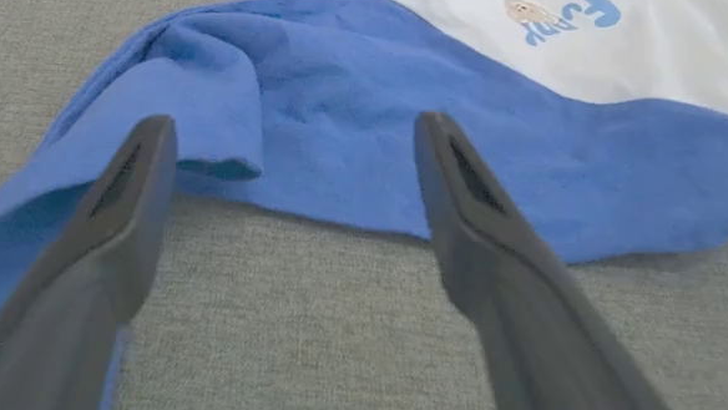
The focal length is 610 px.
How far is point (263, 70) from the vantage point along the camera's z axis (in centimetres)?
21.4

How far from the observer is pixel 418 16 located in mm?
259

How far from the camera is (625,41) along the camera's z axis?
0.873 ft

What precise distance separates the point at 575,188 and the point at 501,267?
14.8 cm

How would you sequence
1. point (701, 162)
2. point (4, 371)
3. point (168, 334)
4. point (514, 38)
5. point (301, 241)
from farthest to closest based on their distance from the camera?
point (514, 38) > point (701, 162) > point (301, 241) > point (168, 334) > point (4, 371)

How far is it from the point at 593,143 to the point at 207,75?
0.140 m

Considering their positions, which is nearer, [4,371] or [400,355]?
[4,371]

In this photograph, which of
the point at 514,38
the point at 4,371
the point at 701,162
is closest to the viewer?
the point at 4,371

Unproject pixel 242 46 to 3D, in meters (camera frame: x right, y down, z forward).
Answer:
(-0.044, -0.057, 0.212)

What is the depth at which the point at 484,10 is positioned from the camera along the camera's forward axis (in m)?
0.265

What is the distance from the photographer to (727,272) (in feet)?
0.714

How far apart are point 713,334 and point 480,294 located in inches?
5.88

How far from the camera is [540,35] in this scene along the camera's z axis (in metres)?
0.264

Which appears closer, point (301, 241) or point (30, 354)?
point (30, 354)

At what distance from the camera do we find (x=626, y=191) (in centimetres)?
21.9

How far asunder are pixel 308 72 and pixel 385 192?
0.172ft

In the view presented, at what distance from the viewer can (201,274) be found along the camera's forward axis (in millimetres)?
179

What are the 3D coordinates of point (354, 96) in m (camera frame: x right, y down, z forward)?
(-0.003, -0.039, 0.219)

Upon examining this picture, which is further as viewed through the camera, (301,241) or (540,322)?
(301,241)

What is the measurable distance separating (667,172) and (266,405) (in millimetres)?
152

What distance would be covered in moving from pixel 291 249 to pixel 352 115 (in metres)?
0.057

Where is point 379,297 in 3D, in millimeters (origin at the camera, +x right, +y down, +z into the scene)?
(4, 26, 186)

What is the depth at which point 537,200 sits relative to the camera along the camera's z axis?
0.211m
